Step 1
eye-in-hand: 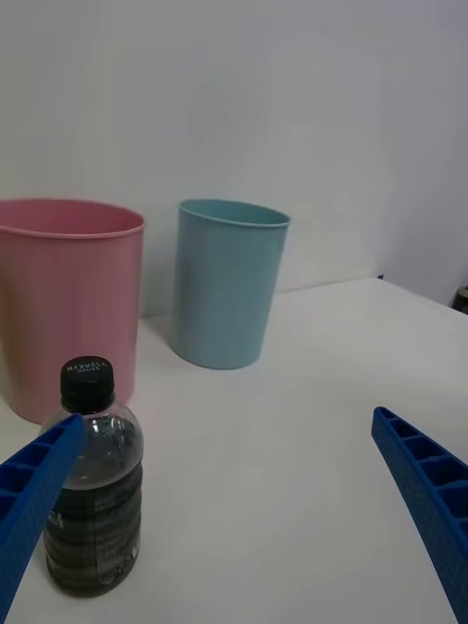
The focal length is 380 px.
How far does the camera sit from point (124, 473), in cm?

24.0 cm

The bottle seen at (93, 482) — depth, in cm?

22.8 cm

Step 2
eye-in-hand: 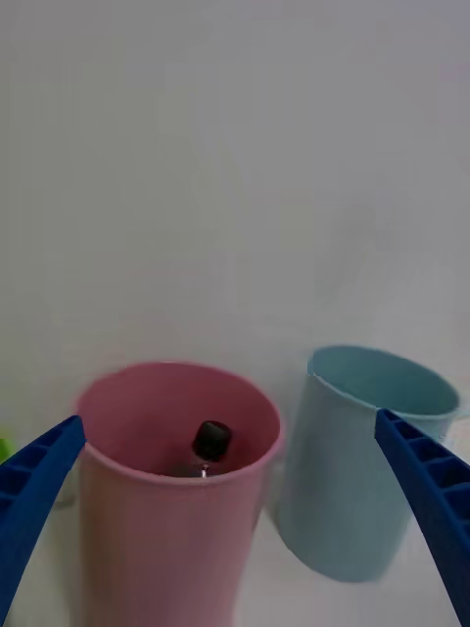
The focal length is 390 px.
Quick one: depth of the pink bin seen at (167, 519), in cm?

24.2 cm

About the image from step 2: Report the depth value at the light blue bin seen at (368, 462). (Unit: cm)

37.0 cm

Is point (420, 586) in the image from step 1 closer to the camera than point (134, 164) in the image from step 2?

yes

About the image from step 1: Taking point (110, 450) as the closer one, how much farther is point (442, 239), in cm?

88.5 cm

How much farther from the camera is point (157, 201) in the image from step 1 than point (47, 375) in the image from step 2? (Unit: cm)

19.4 cm

